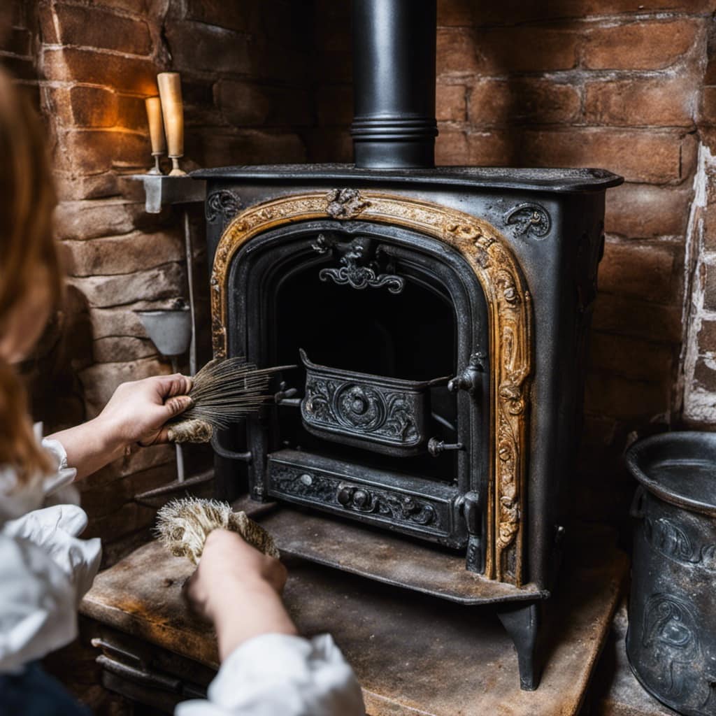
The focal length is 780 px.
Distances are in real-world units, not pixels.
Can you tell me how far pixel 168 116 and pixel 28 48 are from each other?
0.31m

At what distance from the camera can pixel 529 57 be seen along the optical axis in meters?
1.88

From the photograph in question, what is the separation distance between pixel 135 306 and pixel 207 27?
0.71 m

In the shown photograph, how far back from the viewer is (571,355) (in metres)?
1.39

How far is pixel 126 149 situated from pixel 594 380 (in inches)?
49.1

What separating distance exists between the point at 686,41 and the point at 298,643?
154 cm

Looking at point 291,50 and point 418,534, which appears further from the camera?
point 291,50

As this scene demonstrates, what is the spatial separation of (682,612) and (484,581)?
1.21 ft

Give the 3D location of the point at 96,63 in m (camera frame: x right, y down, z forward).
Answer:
(-0.57, -0.64, 1.69)

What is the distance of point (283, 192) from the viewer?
1521 millimetres

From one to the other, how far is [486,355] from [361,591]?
658 millimetres

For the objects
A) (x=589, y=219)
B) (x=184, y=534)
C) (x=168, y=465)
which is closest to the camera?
(x=184, y=534)

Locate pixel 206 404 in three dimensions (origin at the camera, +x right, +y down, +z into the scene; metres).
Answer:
(-0.29, 0.09, 1.49)

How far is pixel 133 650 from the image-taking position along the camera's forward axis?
5.47ft

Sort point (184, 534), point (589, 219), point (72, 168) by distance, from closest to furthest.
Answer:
point (184, 534)
point (589, 219)
point (72, 168)

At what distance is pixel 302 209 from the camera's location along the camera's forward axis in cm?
147

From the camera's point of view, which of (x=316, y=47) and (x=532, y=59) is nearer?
(x=532, y=59)

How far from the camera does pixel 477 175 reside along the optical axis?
4.37 feet

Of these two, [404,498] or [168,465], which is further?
[168,465]

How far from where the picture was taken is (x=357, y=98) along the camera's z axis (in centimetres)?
157

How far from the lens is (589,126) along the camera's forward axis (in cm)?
183

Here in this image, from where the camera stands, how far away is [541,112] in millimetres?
1883

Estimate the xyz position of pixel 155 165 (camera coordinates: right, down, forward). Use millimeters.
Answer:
(-475, -452, 1821)
